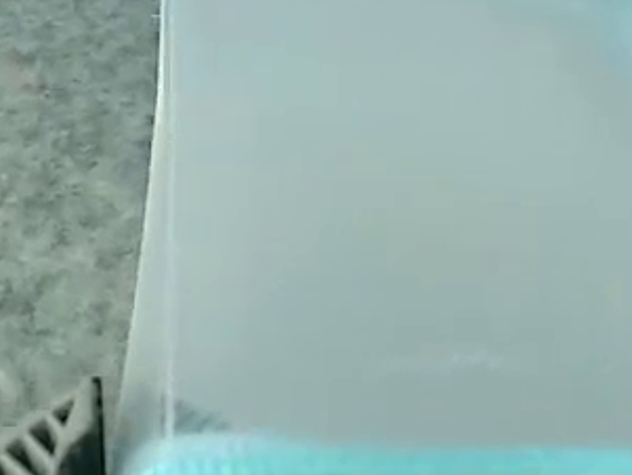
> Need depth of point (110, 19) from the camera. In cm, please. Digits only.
27.9
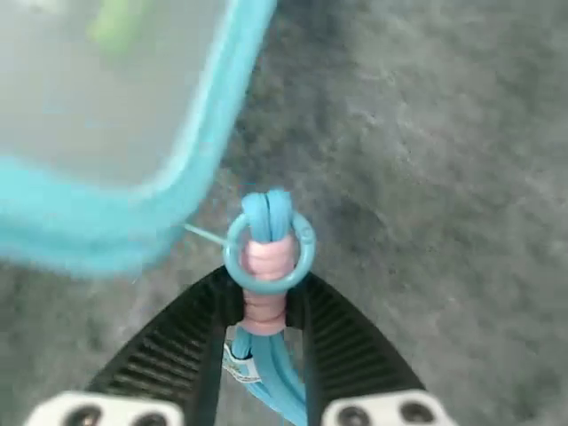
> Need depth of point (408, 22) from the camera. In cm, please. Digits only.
16.8
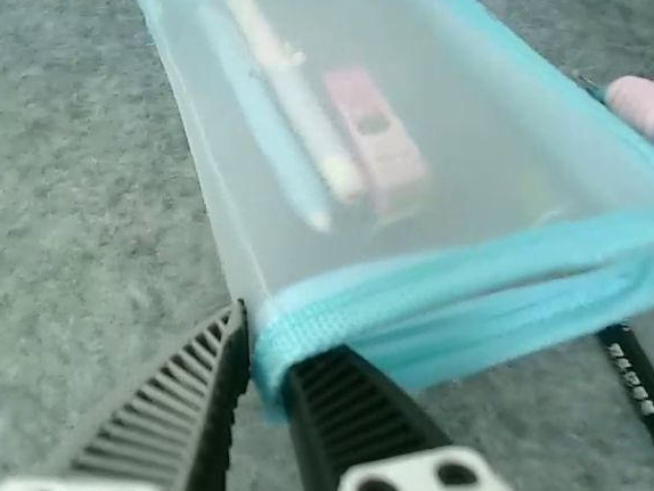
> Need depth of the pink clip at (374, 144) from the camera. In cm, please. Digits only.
19.3
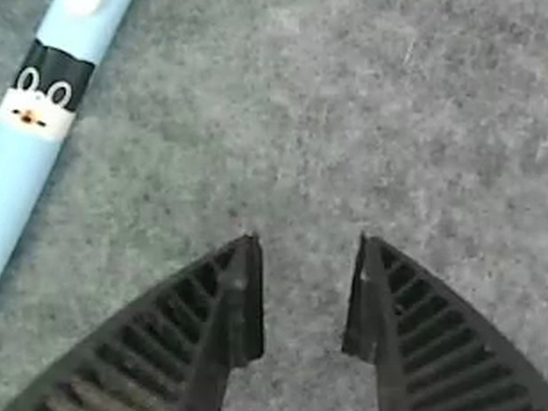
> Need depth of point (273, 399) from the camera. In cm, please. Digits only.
13.7
